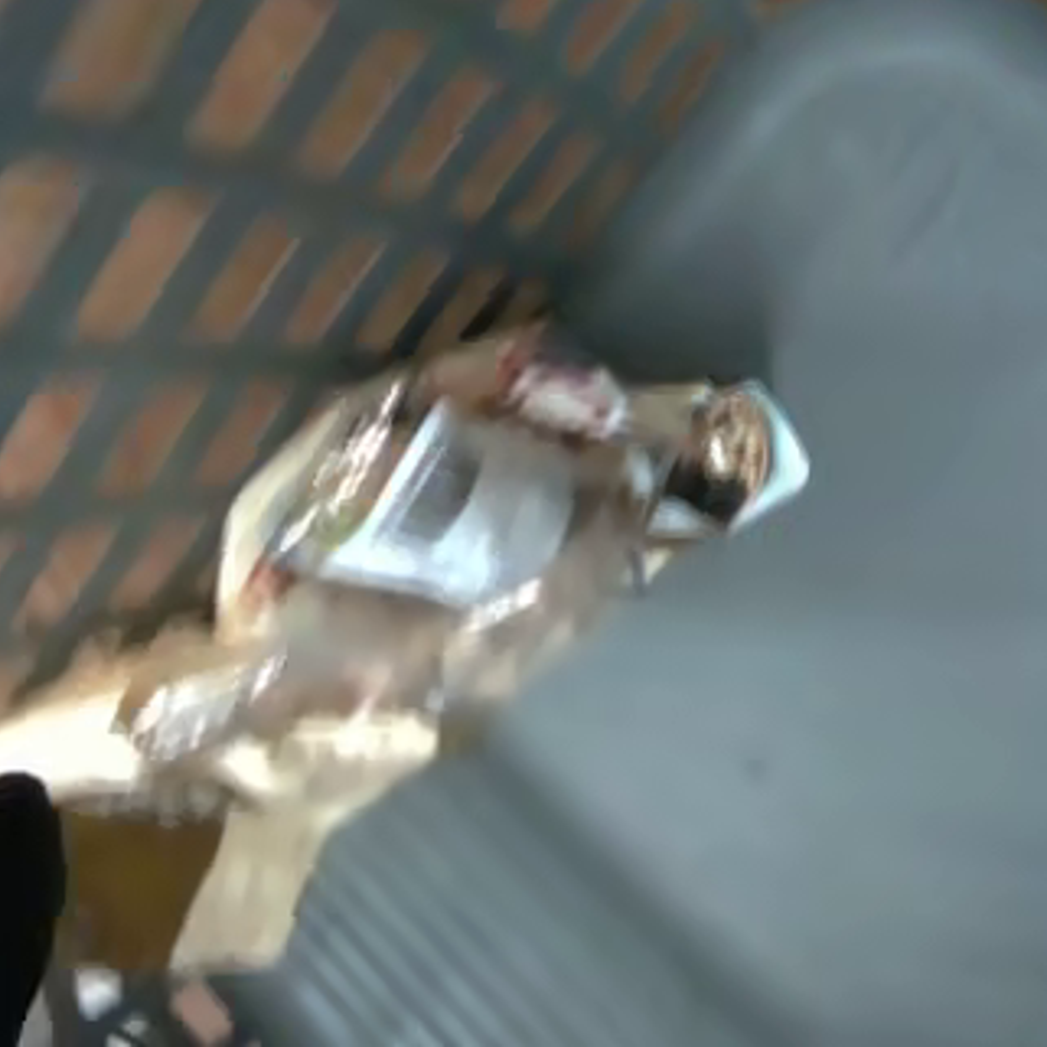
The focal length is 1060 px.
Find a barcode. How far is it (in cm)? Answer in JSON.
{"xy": [445, 490], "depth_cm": 20.9}
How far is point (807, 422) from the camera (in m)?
0.270
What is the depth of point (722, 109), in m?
0.258
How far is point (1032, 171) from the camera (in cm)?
24.6
